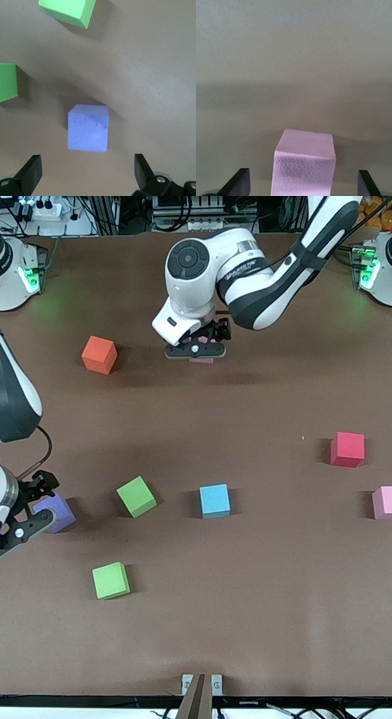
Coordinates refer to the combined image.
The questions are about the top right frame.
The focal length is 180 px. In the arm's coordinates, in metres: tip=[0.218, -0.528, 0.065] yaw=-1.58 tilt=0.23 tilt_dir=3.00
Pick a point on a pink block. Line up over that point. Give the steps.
Pink block: pixel (304, 169)
Going straight down, the gripper lands at: (304, 176)
Gap right in the image ≈ 0.001 m
Gap up in the image ≈ 0.007 m
Image right, in the arm's axes = (cos(yaw), sin(yaw)) = (cos(-1.58), sin(-1.58)) = (-0.009, -1.000)
Image up, in the arm's axes = (-sin(yaw), cos(yaw)) = (1.000, -0.009)
Move = gap right * image right + gap up * image up = 0.001 * (-0.009, -1.000) + 0.007 * (1.000, -0.009) = (0.007, -0.001) m
New position = tip + move = (0.218, -0.528) + (0.007, -0.001) = (0.225, -0.529) m
Distance to move = sqrt(0.007^2 + (-0.001)^2) = 0.007 m
Already lined up (within 0.02 m)? 0.007 < 0.02, so yes
